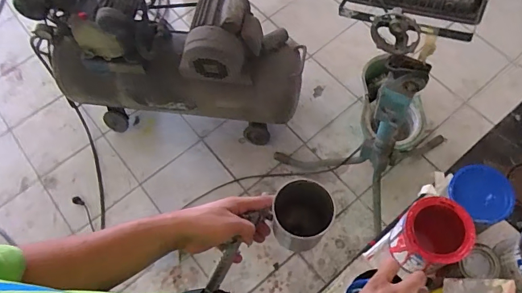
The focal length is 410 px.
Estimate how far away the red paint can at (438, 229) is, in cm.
68.4
